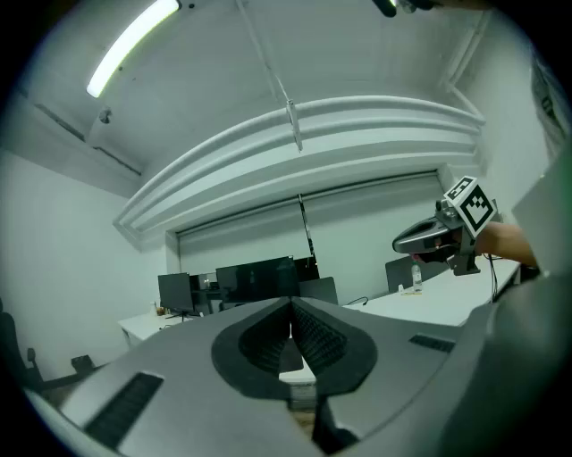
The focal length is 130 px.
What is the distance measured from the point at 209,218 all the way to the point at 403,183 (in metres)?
2.18

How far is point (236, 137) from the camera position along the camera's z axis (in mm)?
767

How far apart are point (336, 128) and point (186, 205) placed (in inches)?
67.13

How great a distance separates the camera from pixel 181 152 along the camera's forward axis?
68.74 inches

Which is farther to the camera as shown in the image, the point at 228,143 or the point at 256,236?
the point at 256,236

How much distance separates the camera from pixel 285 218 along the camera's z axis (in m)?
1.35

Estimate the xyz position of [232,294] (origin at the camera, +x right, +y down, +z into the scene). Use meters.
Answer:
(-0.409, 0.484, 0.911)

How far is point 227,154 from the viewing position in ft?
3.08

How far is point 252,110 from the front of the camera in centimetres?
144.1

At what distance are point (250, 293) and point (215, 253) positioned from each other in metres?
0.83

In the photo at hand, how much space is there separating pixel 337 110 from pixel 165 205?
2014 mm

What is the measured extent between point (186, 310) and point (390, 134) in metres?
2.59

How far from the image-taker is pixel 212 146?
77.8 cm

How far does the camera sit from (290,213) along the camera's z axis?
134.6 centimetres

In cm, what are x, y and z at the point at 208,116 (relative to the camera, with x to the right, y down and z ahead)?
(-110.1, -157.9, 139.3)

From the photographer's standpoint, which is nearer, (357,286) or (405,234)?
(405,234)

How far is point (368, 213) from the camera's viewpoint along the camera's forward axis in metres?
1.19

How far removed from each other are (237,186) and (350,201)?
3.746 ft

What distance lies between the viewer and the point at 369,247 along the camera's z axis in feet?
3.76

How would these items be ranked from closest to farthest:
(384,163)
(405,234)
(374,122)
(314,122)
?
(405,234) < (374,122) < (384,163) < (314,122)

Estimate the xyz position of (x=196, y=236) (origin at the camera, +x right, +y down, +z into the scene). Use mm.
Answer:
(-1187, 99, 1557)

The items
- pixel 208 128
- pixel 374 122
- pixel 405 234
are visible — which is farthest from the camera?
pixel 208 128

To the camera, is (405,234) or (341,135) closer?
(405,234)
